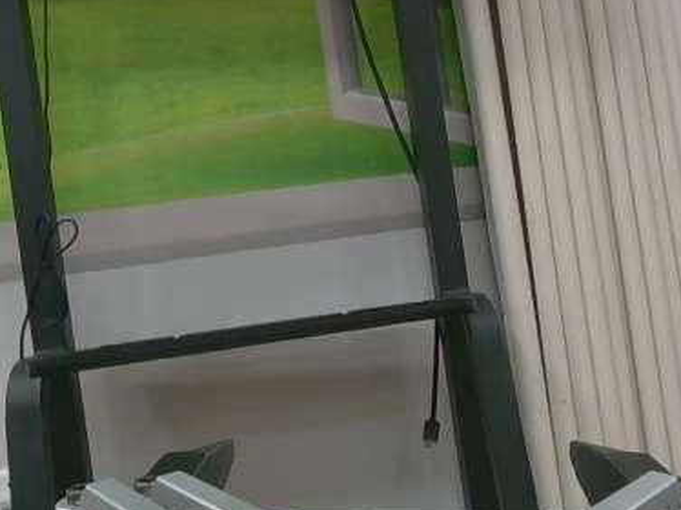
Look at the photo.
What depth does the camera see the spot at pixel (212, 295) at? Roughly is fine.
I'd say 105 centimetres.
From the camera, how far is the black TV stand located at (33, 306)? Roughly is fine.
Around 89 centimetres.
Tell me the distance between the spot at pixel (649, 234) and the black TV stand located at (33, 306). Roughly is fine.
Estimated: 83 centimetres.
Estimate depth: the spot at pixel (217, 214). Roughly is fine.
Maybe 106 centimetres.
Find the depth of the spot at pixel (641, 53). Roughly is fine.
Approximately 101 centimetres.
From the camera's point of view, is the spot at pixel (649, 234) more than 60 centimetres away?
yes
